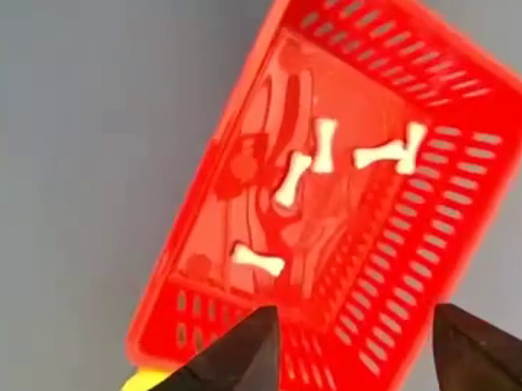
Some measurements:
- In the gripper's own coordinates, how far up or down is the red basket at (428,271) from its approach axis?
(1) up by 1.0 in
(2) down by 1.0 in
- (2)
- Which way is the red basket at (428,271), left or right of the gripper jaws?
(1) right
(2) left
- (1)
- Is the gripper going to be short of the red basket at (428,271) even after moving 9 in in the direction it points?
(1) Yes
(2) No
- (2)
